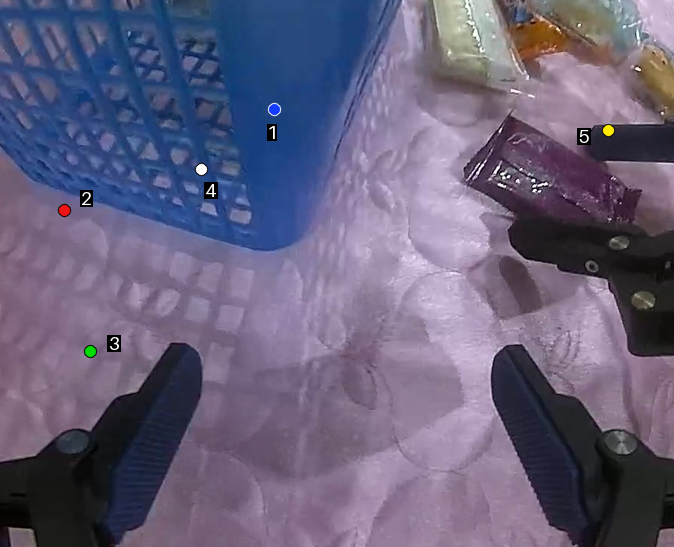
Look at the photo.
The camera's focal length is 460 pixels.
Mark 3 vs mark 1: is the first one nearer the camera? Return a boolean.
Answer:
False
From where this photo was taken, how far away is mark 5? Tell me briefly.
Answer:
18.7 centimetres or so.
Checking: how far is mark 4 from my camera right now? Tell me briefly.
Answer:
Approximately 12.0 centimetres.
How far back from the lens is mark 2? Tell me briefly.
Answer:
Looks like 15.8 centimetres.
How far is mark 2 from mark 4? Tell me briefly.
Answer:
roughly 8.1 centimetres
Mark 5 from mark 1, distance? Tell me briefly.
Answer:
I get 17.9 centimetres.
